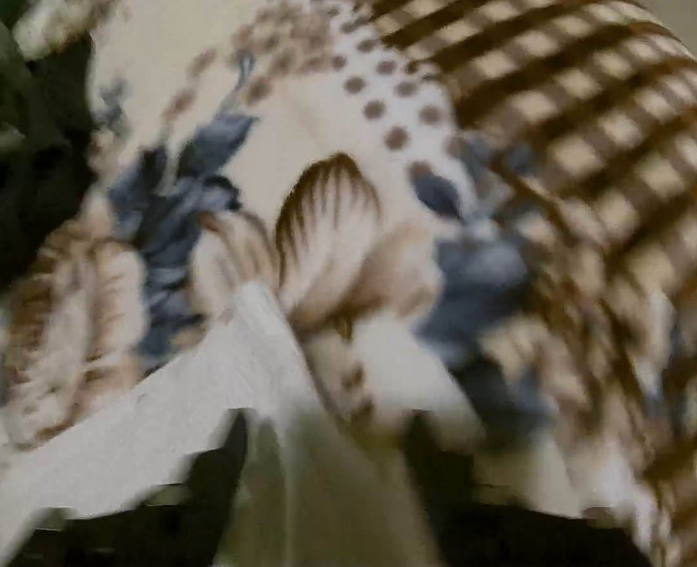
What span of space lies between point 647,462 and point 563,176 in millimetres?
132

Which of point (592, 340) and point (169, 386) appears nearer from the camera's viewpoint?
point (592, 340)

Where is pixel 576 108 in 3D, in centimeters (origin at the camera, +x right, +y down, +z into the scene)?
(11.3, -8.8, 15.8)

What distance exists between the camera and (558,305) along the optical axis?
147mm

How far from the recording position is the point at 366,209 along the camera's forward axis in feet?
0.585

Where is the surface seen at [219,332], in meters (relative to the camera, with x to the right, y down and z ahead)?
(-0.063, 0.024, 0.186)

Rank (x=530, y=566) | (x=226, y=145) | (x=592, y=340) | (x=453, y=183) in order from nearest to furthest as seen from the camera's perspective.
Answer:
1. (x=530, y=566)
2. (x=592, y=340)
3. (x=453, y=183)
4. (x=226, y=145)

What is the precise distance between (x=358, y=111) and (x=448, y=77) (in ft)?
0.167

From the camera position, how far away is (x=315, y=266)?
0.179 m

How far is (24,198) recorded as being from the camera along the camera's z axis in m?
0.219

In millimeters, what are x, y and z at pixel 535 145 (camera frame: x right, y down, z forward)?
(87, -66, 162)

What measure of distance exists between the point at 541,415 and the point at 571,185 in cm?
10.0

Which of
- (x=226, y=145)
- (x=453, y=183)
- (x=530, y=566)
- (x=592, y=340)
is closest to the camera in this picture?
(x=530, y=566)

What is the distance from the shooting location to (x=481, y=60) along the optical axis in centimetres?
17.6

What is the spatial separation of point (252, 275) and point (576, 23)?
0.781 feet

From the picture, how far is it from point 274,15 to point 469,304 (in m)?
0.229

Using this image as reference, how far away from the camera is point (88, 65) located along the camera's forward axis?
311 mm

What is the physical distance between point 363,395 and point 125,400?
0.140 meters

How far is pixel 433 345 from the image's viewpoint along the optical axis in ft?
0.523

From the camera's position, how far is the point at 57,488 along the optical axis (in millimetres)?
196

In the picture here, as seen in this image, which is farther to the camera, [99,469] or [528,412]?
[99,469]

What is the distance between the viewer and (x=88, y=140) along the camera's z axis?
25.9 cm
